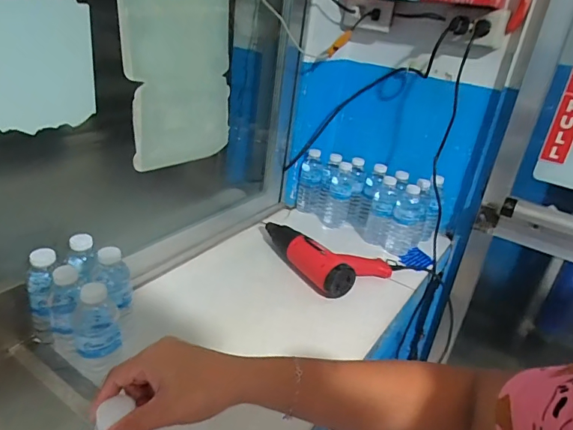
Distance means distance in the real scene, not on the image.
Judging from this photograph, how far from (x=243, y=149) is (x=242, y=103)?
0.417 ft

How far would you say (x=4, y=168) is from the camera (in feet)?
2.744

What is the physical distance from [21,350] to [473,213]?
3.349ft

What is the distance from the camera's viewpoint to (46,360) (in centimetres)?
60.8

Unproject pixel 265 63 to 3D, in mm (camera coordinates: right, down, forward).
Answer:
(-55, -398, 1135)

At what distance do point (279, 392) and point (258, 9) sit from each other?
0.992 meters

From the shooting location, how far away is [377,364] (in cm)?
40.2

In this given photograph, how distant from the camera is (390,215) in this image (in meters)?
1.022

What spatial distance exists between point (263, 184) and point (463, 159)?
1.693 ft

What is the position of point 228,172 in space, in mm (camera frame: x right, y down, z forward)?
(-162, -118, 1202)

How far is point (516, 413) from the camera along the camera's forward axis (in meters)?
0.324

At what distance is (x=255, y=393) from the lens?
0.364 metres

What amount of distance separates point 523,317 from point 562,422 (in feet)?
6.601

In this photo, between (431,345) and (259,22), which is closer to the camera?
(259,22)

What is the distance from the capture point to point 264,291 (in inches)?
34.54

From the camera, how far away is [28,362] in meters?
0.597

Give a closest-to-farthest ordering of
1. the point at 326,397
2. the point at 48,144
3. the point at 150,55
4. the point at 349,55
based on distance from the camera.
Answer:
1. the point at 326,397
2. the point at 150,55
3. the point at 48,144
4. the point at 349,55

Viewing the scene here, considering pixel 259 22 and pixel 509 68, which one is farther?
pixel 259 22

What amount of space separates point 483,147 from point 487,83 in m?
0.152

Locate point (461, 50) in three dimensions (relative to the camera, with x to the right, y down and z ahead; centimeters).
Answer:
(41.0, -38.6, 101.4)

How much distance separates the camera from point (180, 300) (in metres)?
0.803

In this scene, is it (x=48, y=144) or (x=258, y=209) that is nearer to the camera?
(x=48, y=144)

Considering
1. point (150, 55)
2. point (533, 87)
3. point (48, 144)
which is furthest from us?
point (533, 87)
